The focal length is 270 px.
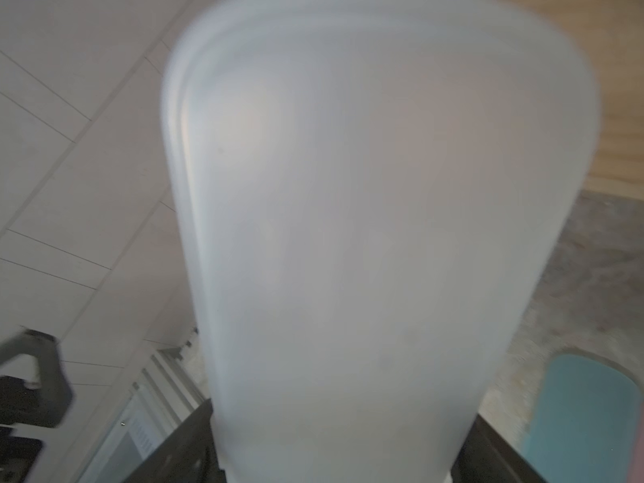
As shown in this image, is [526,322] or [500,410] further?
[526,322]

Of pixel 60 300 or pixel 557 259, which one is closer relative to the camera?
pixel 557 259

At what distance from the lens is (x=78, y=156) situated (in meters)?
0.418

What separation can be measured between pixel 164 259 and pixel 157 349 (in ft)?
0.652

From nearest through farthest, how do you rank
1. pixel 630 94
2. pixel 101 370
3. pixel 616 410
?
pixel 630 94 → pixel 616 410 → pixel 101 370

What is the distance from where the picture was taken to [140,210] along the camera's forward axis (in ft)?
1.633

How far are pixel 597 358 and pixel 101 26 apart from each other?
2.411 ft

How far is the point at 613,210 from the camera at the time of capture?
0.338 m

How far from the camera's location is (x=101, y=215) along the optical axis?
1.504ft

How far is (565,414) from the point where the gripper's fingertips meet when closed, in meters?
0.346

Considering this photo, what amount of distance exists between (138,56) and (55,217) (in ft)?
0.836

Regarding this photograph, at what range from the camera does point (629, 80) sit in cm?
18.9

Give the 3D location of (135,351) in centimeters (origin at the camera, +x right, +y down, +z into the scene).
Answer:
(-38.3, 21.3, 56.7)

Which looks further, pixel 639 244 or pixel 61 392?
pixel 639 244

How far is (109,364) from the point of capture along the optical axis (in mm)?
536

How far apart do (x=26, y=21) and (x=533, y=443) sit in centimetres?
74.2

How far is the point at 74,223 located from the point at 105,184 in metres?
0.071

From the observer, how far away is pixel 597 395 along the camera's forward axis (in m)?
0.274

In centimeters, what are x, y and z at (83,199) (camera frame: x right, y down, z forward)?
(-36.5, -6.0, 43.6)

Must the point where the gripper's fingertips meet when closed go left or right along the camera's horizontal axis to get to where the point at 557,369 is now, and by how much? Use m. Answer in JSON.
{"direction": "right", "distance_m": 0.270}

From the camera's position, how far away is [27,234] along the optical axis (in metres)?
0.401

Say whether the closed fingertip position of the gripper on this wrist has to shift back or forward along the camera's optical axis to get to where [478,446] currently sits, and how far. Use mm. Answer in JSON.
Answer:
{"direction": "back", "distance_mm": 23}

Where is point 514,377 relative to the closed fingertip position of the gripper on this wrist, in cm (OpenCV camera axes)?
(22.9, 9.8, 21.9)

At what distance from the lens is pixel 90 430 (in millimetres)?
545

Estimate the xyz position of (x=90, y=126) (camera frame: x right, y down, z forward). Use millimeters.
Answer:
(-337, -156, 418)

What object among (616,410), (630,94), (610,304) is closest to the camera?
(630,94)

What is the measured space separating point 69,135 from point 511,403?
668mm
